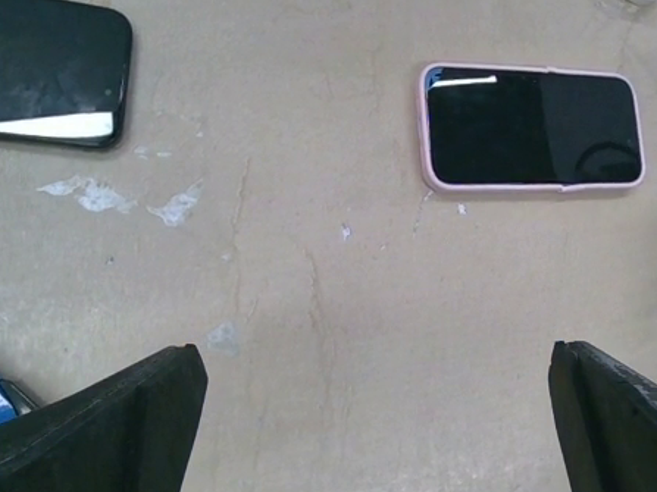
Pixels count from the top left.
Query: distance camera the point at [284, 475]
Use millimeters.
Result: 326
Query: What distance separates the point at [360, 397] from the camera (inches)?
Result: 13.3
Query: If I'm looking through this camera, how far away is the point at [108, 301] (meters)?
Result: 0.317
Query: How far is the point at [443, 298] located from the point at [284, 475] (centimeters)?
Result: 12.6
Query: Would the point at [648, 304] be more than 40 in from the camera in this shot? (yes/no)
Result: No
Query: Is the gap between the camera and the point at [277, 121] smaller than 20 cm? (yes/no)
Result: No
